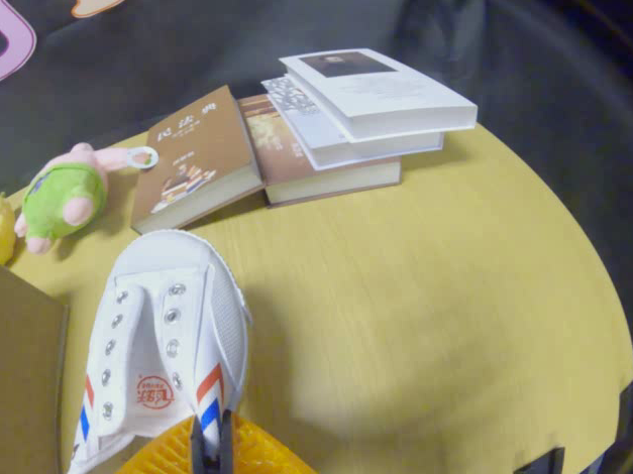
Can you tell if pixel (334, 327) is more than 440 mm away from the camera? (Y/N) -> N.
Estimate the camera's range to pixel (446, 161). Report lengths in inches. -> Approx. 16.0 in.
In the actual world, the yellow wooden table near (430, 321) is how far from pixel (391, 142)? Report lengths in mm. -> Approx. 209 mm.
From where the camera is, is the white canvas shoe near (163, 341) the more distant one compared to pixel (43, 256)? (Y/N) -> N.
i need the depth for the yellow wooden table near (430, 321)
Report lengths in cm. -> Approx. 27.5 cm.
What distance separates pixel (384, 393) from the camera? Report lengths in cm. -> Approx. 23.8 cm.
